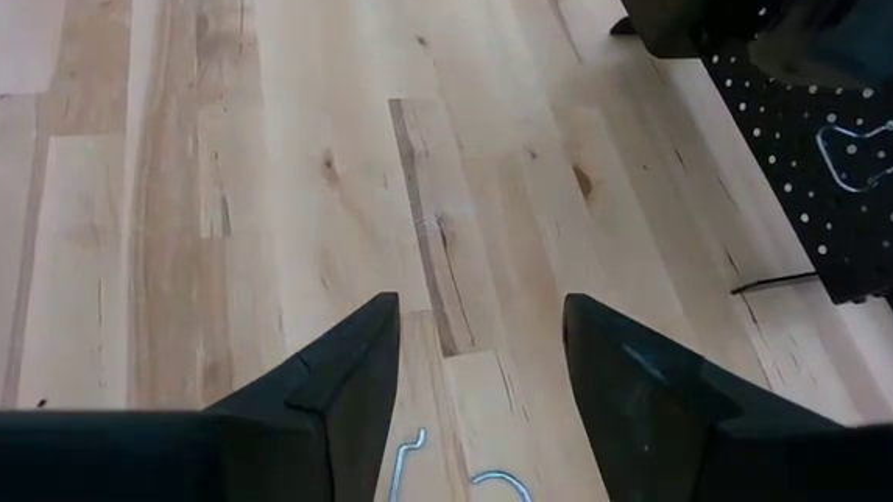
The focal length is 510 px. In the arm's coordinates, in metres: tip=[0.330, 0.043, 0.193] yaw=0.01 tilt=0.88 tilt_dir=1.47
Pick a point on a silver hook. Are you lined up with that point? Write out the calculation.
Silver hook: pixel (826, 158)
Spot straight below the gripper: (406, 428)
Offset right in the picture ≈ 0.279 m
Offset up in the picture ≈ 0.171 m
Picture right, in the arm's axes = (cos(yaw), sin(yaw)) = (cos(0.01), sin(0.01)) = (1.000, 0.010)
Picture up, in the arm's axes = (-sin(yaw), cos(yaw)) = (-0.010, 1.000)
Move = offset right * picture right + offset up * picture up = 0.279 * (1.000, 0.010) + 0.171 * (-0.010, 1.000) = (0.277, 0.174) m
Goal = tip + move = (0.330, 0.043) + (0.277, 0.174) = (0.607, 0.217) m
Distance to move = sqrt(0.277^2 + 0.174^2) = 0.327 m
Lined up (within 0.02 m)? 0.327 >= 0.02, so no
